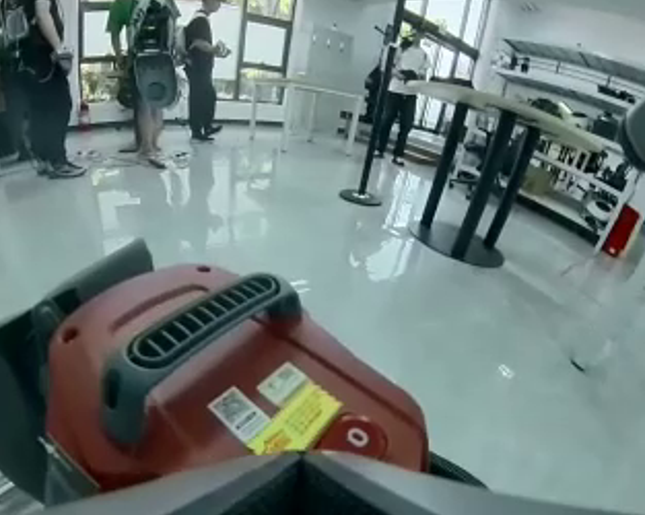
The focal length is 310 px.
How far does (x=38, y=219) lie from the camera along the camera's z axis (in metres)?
1.230

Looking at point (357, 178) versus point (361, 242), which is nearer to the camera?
point (361, 242)

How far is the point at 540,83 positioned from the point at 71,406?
4457 mm

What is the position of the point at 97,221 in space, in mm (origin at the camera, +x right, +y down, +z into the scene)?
(-1043, -203, 1277)

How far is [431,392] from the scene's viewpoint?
27.71 inches

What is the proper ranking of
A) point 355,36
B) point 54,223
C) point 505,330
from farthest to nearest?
point 355,36, point 54,223, point 505,330

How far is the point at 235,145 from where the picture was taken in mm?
3381

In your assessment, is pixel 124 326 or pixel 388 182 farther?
pixel 388 182

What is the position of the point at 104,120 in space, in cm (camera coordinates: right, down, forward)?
(-319.4, -217.6, 400.1)

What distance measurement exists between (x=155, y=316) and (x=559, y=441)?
927 millimetres

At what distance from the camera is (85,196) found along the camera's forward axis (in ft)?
5.052

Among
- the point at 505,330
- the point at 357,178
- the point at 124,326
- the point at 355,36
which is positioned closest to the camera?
the point at 124,326

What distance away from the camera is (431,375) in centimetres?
75.4

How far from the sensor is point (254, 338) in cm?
19.8

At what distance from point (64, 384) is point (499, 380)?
95.7cm

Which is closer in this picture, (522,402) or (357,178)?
(522,402)

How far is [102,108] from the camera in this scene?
3925 millimetres

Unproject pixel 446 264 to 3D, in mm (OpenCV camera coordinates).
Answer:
(572, 23, 1408)

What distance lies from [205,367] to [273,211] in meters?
1.526

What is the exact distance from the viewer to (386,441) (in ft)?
0.520

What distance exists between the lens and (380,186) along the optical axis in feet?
8.487

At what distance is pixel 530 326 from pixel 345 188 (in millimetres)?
1587

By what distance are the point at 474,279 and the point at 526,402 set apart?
0.697m
